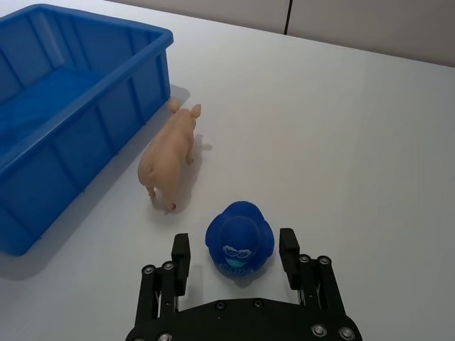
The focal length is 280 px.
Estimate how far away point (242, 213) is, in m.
0.180
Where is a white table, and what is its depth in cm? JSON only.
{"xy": [340, 128], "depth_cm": 29.9}
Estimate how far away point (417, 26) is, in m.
0.384
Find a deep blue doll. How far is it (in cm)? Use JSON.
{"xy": [240, 238], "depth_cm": 16.2}
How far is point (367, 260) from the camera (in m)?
0.202
